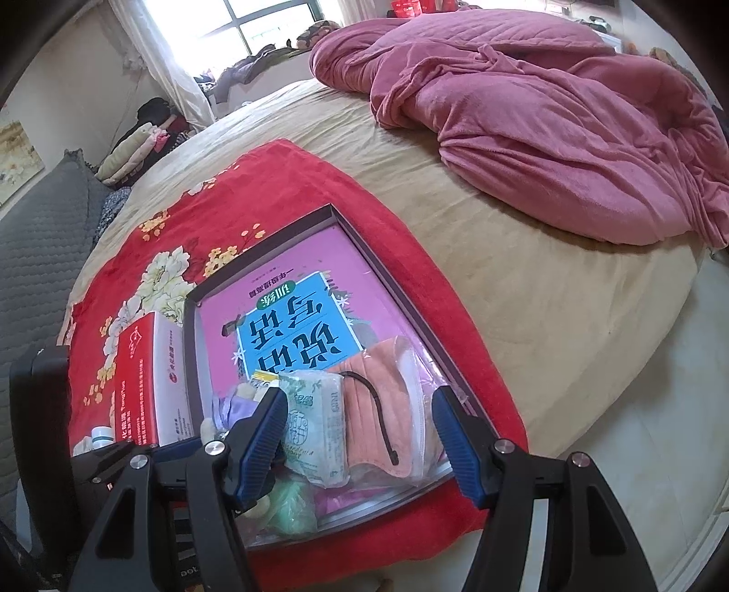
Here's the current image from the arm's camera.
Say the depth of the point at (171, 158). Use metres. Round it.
1.08 m.
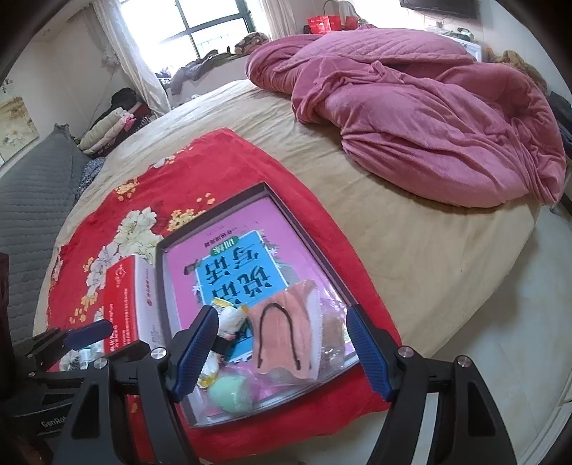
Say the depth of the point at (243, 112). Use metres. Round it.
0.73 m.
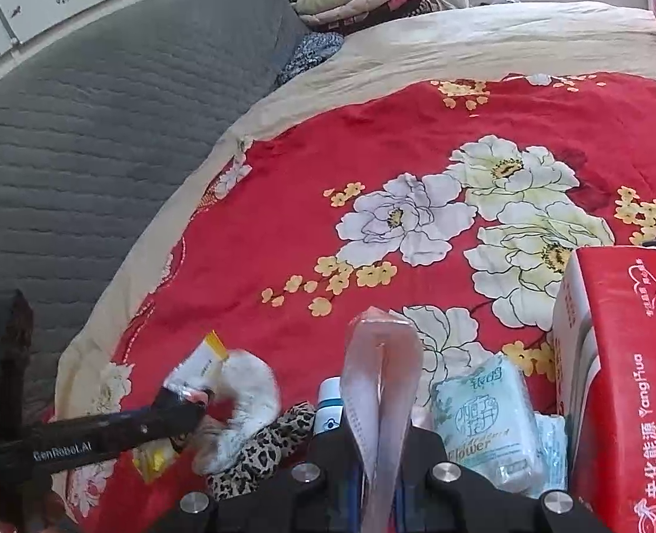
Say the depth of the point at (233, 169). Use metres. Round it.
0.70 m.
